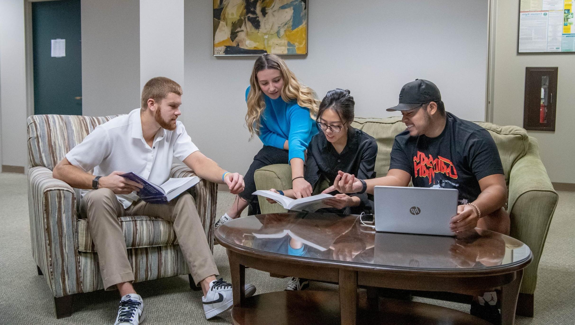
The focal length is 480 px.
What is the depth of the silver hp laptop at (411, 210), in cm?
158.4
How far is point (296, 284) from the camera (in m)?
2.275
